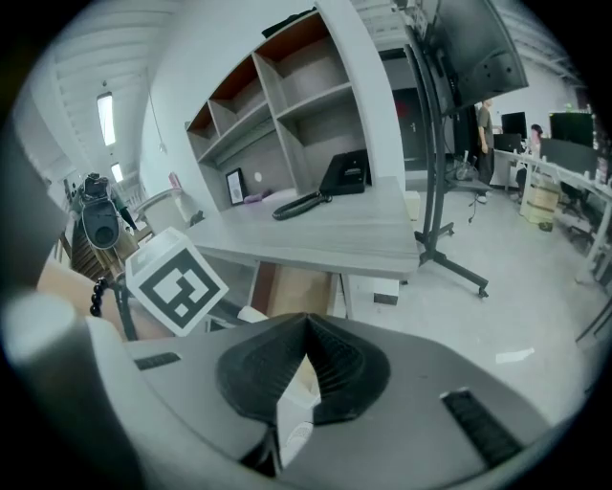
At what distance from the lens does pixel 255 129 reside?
0.55m

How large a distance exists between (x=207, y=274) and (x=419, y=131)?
12.438ft

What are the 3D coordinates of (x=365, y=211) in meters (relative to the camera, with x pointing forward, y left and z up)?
(0.242, -0.104, 0.052)

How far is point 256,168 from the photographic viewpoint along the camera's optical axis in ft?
2.26

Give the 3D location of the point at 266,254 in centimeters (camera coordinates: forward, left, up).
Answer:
(20.6, 6.0, -2.0)

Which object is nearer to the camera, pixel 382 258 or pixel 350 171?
pixel 382 258

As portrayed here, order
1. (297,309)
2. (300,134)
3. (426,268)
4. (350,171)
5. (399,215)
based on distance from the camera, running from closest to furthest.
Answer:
(399,215), (297,309), (350,171), (300,134), (426,268)

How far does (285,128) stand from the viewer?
41.9 centimetres

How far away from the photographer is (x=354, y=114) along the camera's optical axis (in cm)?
37.6

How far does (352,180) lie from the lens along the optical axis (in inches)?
13.48

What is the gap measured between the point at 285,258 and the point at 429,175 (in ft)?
4.05

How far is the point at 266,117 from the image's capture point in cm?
46.8

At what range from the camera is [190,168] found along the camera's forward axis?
98.1 centimetres

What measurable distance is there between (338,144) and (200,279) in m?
0.56

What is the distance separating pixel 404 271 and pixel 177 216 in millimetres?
1531

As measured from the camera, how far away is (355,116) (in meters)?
0.38

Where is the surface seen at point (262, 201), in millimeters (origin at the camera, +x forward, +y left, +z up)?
(634, 204, 179)

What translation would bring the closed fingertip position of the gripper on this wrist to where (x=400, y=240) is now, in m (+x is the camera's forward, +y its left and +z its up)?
(0.042, -0.114, 0.053)

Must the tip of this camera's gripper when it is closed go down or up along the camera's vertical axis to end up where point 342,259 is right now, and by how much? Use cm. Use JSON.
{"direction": "up", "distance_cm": 3.2}

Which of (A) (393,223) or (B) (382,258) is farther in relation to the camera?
(A) (393,223)

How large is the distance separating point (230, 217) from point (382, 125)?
646 mm

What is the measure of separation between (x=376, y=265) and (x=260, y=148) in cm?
73.0

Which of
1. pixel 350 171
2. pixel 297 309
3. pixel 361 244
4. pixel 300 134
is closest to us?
pixel 361 244

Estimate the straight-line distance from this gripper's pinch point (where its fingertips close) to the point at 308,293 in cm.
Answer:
20.9

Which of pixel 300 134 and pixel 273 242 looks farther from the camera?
pixel 300 134

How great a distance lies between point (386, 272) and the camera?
121mm

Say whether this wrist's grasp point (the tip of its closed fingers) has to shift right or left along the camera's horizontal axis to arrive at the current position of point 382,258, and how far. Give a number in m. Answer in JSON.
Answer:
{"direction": "right", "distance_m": 0.082}
